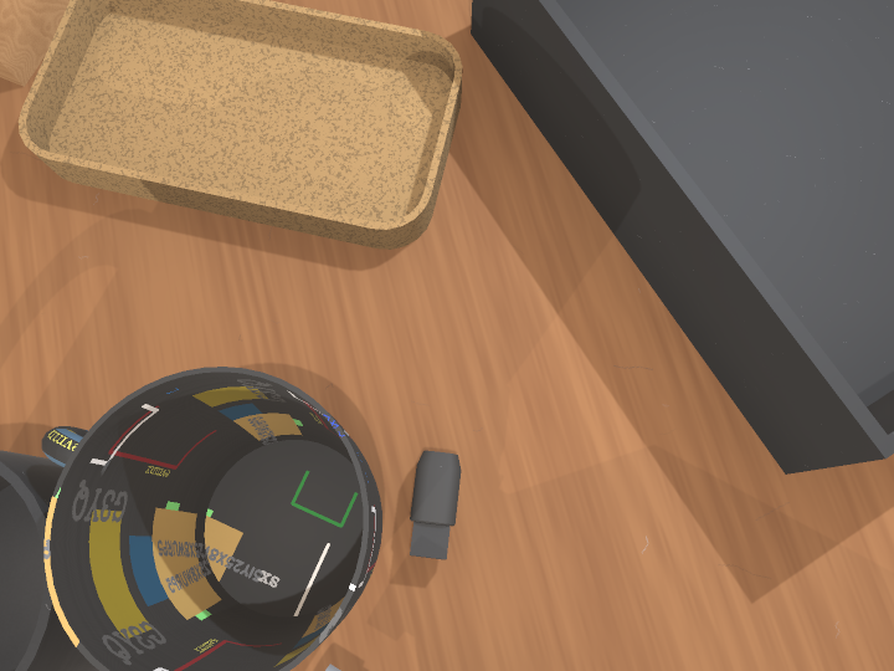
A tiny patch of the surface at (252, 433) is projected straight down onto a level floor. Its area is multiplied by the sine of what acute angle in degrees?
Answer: 7
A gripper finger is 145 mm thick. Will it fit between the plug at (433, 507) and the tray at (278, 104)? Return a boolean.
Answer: false
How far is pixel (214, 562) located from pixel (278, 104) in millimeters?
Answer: 211
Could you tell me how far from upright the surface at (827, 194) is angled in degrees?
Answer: 90
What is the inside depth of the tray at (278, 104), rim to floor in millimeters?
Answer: 19
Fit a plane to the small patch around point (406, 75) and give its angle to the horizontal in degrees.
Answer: 0
